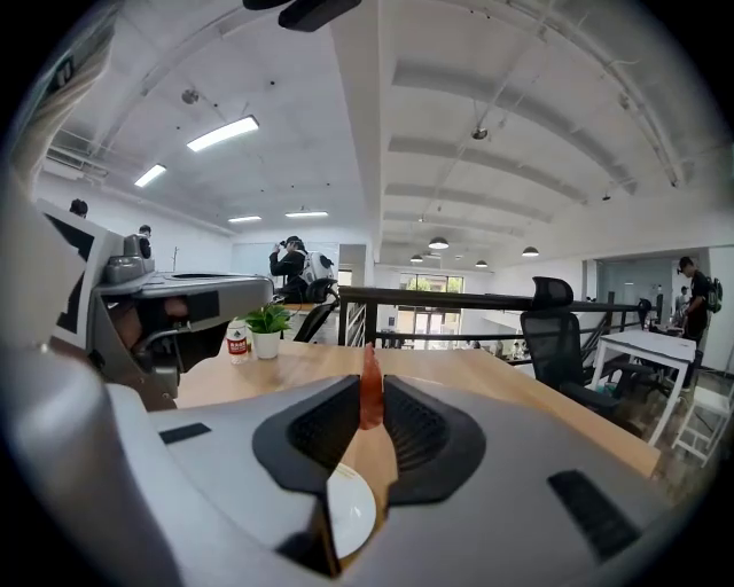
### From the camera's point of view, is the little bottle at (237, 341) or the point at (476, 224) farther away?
point at (476, 224)

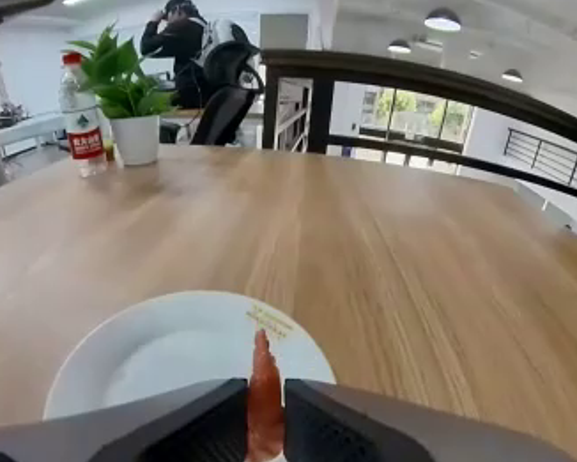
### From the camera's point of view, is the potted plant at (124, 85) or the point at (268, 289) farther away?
potted plant at (124, 85)

